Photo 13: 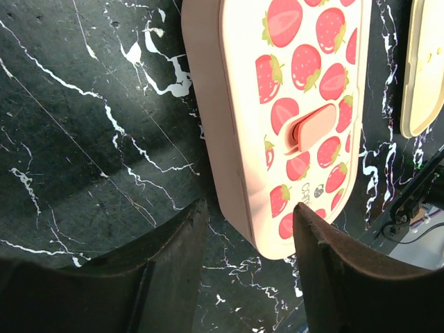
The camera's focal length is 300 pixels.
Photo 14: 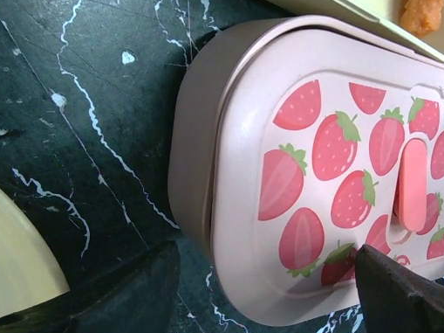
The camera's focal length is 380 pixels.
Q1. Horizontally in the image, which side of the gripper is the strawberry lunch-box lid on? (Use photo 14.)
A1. Right.

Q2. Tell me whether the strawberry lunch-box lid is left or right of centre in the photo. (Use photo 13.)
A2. Right.

